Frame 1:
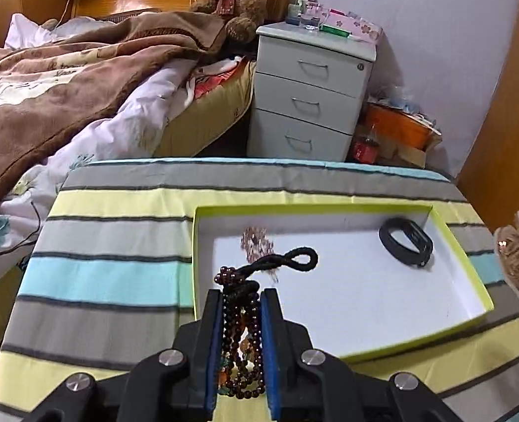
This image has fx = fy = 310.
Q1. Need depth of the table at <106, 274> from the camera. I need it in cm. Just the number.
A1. 24.1

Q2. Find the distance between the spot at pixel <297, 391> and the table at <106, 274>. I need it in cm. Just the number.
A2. 22.4

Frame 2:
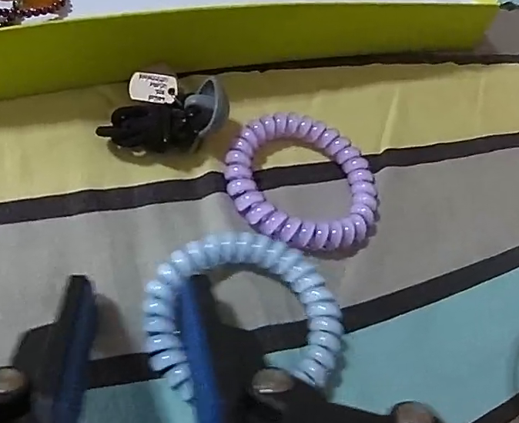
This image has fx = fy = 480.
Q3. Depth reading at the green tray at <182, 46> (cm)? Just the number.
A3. 15.4

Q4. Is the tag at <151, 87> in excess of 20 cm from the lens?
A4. Nope.

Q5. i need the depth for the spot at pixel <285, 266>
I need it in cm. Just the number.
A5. 13.8

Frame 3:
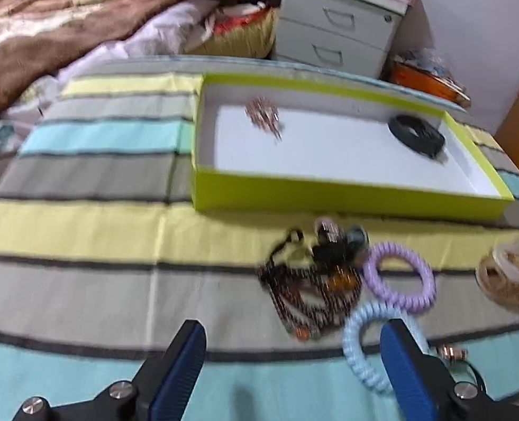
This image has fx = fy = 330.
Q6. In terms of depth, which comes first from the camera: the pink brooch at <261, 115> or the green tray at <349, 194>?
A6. green tray

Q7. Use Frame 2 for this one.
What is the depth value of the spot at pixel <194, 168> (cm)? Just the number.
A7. 15.2

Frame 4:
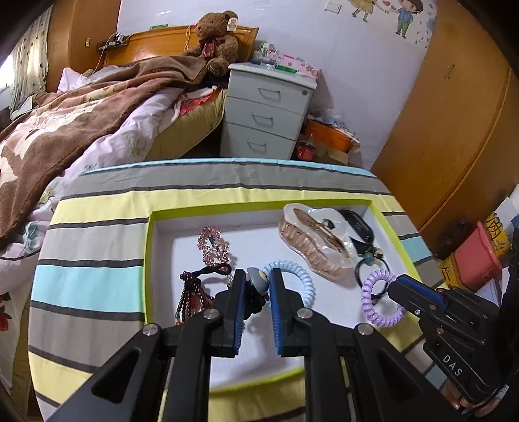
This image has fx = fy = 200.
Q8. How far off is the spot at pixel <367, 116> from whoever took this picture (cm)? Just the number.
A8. 105.6

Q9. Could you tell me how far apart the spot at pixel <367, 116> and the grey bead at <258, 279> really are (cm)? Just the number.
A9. 141.5

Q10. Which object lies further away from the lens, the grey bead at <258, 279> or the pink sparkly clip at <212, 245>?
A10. pink sparkly clip

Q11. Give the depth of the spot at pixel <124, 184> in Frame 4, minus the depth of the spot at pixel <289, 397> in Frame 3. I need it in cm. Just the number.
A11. 8.3

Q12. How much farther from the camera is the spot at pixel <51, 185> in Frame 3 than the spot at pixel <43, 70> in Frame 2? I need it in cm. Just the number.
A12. 7.1

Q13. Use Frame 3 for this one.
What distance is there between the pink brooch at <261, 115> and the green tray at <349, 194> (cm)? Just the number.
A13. 13.2

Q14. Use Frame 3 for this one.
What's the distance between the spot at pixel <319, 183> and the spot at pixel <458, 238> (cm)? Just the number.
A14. 13.6

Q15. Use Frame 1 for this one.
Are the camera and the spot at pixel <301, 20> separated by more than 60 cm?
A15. Yep.

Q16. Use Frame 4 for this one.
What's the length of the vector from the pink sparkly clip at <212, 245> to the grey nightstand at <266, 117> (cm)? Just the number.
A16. 84.8

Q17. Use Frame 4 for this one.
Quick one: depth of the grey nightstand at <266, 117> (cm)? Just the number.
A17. 85.0

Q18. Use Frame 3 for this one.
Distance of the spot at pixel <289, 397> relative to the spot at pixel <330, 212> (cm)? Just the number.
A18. 12.9

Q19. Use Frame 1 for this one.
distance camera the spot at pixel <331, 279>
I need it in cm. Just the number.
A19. 27.1

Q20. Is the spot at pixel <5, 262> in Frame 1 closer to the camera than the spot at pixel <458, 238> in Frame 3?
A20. Nope.

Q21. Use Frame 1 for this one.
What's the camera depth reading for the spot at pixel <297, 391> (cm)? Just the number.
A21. 7.0

